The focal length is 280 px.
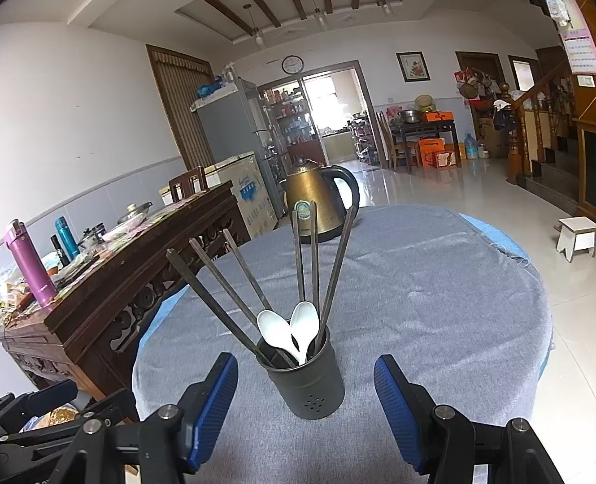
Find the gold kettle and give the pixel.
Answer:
[321, 207]

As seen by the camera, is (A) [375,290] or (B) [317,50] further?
(B) [317,50]

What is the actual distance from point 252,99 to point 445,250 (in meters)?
3.282

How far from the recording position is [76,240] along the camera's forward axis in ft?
4.139

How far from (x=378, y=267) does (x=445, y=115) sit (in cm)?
400.6

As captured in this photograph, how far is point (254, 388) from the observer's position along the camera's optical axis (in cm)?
34.3

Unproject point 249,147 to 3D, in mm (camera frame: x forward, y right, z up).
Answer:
(3049, -561, 1109)

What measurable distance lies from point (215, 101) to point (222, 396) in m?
3.382

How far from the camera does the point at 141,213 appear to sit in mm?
1062

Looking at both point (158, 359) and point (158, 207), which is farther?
point (158, 207)

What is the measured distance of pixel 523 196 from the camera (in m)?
2.091

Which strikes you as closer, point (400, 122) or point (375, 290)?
point (375, 290)

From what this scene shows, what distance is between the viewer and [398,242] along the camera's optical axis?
2.018ft

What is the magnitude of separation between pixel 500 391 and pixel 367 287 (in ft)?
0.994

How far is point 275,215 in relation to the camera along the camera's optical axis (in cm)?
310.8

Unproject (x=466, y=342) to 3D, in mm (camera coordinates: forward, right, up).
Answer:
(299, 226, -126)

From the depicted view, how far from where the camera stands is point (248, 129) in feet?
9.720

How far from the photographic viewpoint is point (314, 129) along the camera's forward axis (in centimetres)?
458.8
